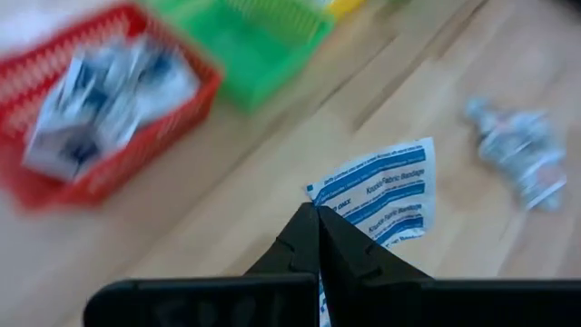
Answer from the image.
- Would you say the surface at [339, 107] is behind the surface at [113, 168], depth-wise, from the camera's view?
Options: No | Yes
- Yes
- how far the surface at [330, 63] from the surface at [264, 186]
Options: 344 mm | 160 mm | 1590 mm | 739 mm
- 160 mm
- Does the surface at [281, 166] lie beyond 500 mm of the camera?
Options: Yes | No
- No
- Determine the distance from the surface at [368, 268] to the surface at [339, 107].
Options: 366 mm | 252 mm
- 252 mm
- Can you tell me whether the surface at [330, 63] or the surface at [264, 186] is closer to the camera?
Options: the surface at [330, 63] | the surface at [264, 186]
- the surface at [264, 186]
- what depth is the surface at [368, 268] at
Options: 291 mm | 134 mm | 62 mm
- 62 mm
- how far away is the surface at [477, 85] from the camera in this shot
Options: 343 mm | 632 mm
- 343 mm
